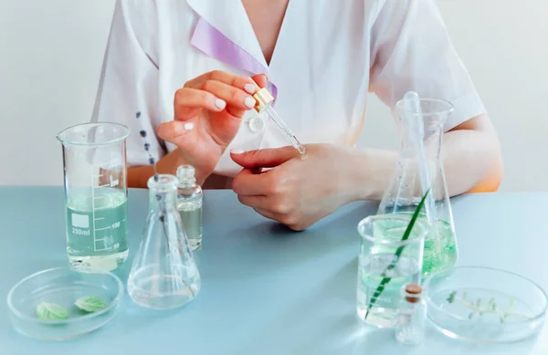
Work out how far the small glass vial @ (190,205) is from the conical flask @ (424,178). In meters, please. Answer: Roughly 0.199 m
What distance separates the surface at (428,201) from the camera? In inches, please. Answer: Roughly 34.3 in
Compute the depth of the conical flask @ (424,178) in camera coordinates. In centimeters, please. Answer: Roughly 86.2 cm
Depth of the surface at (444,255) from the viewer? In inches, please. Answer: Roughly 34.5 in
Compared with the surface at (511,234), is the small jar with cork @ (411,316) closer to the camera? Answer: Yes
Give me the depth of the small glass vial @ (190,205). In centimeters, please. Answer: Roughly 89.9 cm
